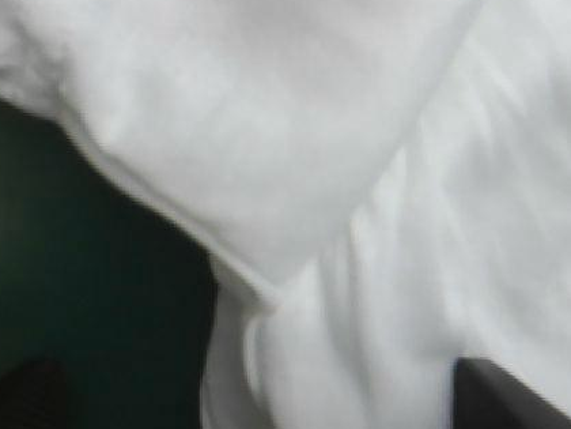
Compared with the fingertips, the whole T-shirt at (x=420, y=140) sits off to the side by 2.4 centimetres to the right.
